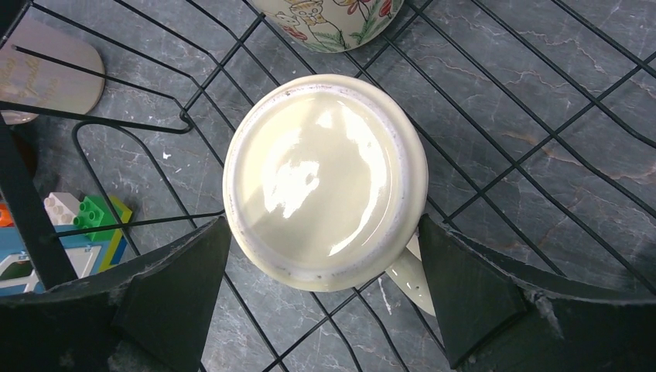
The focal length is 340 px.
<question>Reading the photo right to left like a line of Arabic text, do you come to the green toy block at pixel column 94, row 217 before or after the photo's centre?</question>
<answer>After.</answer>
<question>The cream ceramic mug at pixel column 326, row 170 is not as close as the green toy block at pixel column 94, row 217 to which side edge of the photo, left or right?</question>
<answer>Left.</answer>
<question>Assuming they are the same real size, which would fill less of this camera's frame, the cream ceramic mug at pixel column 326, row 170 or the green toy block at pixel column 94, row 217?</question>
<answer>The green toy block.</answer>
